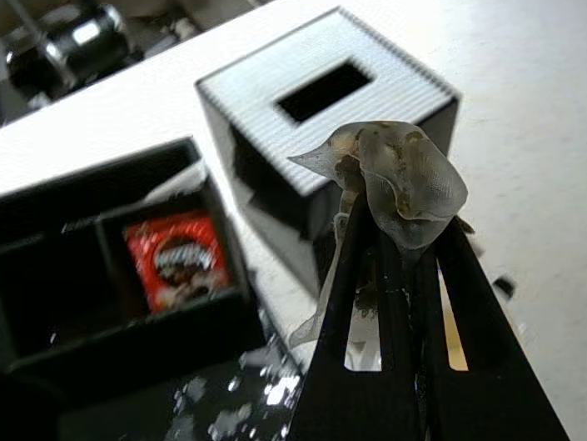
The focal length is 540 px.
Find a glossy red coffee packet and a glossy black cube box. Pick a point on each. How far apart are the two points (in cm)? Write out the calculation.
Glossy red coffee packet: pixel (173, 243), depth: about 40.2 cm
Glossy black cube box: pixel (99, 348), depth: about 36.8 cm
Gap in the image plane: about 8.1 cm
Depth gap = 40.2 - 36.8 = 3.4 cm
Straight-line distance = sqrt(gap in the image plane^2 + depth gap^2) = sqrt(8.1^2 + 3.4^2) = 8.8 cm
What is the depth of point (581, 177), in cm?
52.4
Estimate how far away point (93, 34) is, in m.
1.178
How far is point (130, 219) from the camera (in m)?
0.390
